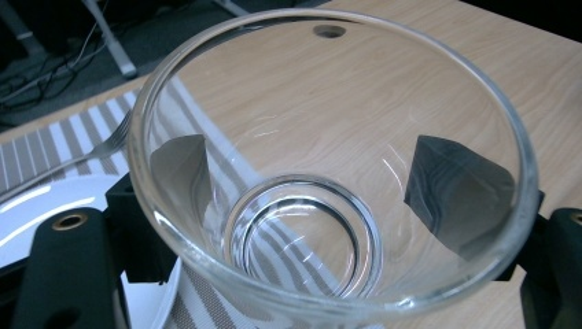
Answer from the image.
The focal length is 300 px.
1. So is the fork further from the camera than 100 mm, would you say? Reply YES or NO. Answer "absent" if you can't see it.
YES
